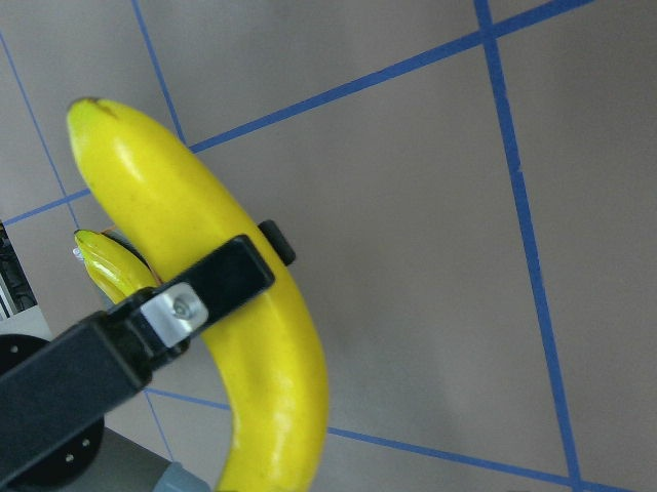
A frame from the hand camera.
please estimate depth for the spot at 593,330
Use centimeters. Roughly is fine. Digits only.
37
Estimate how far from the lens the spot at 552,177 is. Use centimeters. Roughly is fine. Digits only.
35
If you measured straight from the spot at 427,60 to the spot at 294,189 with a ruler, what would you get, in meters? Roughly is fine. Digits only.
0.20
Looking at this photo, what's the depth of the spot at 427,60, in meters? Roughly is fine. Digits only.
0.38
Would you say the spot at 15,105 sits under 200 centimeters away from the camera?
Yes.
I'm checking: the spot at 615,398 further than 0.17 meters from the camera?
Yes.
